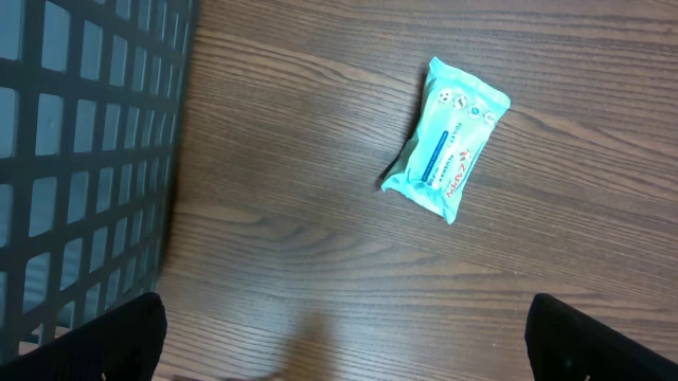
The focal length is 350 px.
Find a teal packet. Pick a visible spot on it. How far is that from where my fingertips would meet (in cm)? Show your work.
Where the fingertips would meet: at (337, 313), depth ≈ 9.5 cm
Teal packet: at (464, 106), depth ≈ 30.2 cm
Forward = object depth − fingertip depth = 30.2 − 9.5 = 20.7 cm
Right of the fingertips ≈ 11.0 cm
Down from the fingertips ≈ -10.9 cm
Total distance = √(forward² + right² + down²) = √(20.7² + 11.0² + (-10.9)²) = 25.9 cm
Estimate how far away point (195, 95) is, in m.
0.328
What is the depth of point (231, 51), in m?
0.322
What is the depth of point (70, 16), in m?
0.149
